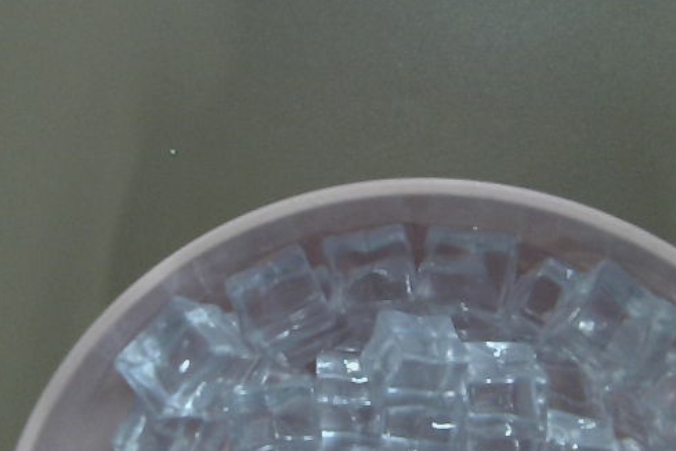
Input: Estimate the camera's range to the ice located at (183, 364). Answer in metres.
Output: Maybe 0.175 m.
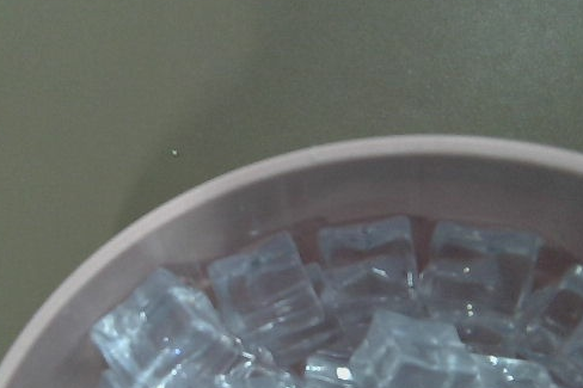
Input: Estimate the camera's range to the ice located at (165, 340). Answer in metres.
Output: Maybe 0.144 m.
